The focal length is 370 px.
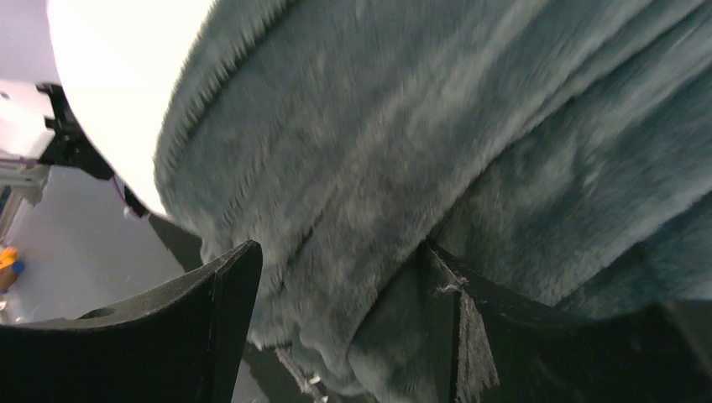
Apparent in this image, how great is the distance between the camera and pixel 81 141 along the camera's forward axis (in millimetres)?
390

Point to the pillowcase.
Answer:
(403, 143)

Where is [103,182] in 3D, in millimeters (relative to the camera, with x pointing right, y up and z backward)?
(-411, 37, -585)

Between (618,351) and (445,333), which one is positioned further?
(445,333)

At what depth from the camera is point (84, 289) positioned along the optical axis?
0.584 metres

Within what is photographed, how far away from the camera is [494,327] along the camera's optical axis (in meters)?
0.070

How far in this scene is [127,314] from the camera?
0.243 feet

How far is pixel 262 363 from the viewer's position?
403 millimetres

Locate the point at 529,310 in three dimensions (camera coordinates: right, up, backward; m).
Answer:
(0.036, -0.022, -0.075)

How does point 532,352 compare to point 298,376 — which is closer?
point 532,352

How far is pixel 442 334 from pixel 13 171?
88.0 cm

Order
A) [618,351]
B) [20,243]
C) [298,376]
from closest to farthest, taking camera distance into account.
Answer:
[618,351] → [298,376] → [20,243]

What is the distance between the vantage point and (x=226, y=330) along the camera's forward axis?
109mm

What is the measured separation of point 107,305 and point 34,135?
29.4 centimetres

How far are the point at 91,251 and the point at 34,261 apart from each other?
0.657 feet

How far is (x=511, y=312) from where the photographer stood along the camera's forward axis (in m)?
0.072

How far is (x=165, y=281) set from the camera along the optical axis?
494 mm

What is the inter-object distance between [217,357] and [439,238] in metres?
0.085
